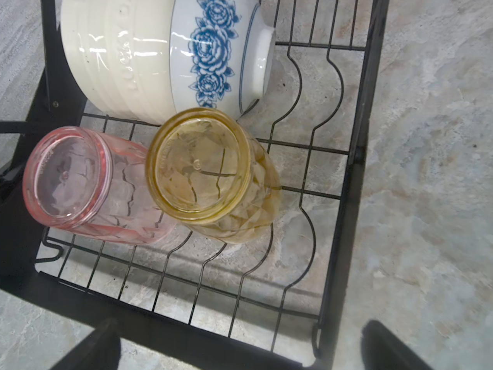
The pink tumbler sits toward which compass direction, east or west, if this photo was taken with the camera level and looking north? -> West
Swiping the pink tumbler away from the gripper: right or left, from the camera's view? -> Left
